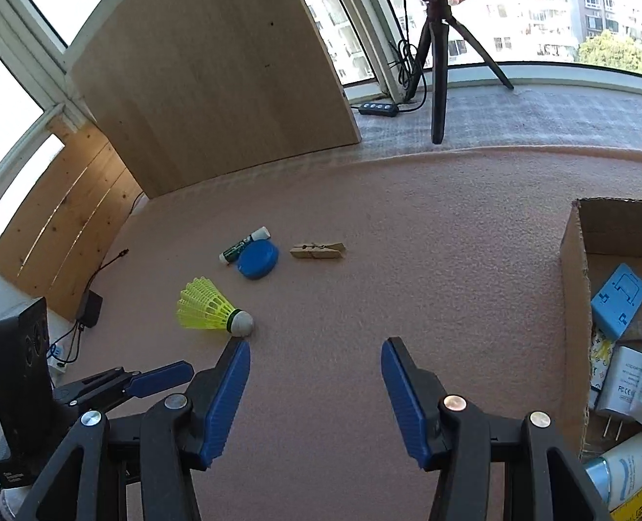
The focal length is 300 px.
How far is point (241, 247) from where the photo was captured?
0.36 meters

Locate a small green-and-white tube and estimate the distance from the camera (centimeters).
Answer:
(244, 243), 36.3 centimeters

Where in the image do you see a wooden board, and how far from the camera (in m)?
[215, 74], 0.376 m

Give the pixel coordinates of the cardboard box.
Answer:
[575,269]

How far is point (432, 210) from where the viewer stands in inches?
11.41

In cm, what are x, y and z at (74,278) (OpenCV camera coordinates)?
(-58.7, 3.9, 54.5)

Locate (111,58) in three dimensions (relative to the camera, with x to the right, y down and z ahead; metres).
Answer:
(-0.395, -0.389, 0.375)

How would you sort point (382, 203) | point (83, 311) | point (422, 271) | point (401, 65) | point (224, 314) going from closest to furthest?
point (422, 271) → point (224, 314) → point (382, 203) → point (401, 65) → point (83, 311)

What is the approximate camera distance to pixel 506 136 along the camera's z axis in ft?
1.00

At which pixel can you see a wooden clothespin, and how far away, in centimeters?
(318, 250), 30.9 centimeters

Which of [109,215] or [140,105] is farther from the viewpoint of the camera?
[109,215]

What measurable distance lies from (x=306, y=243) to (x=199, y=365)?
7.14 inches

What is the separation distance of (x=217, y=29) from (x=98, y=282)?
0.58 m

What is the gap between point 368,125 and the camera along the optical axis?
0.43 metres

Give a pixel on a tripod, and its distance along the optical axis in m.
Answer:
(435, 54), 0.284 m

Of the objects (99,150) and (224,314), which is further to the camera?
(99,150)

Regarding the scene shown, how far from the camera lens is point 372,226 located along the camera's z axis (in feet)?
1.02

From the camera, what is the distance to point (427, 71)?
423 millimetres

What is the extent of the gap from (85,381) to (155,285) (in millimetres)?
271

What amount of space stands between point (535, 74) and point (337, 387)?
53.5 centimetres

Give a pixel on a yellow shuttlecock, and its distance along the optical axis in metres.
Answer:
[213, 307], 0.295 metres

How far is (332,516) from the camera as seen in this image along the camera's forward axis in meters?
0.17

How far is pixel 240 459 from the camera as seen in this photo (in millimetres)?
224
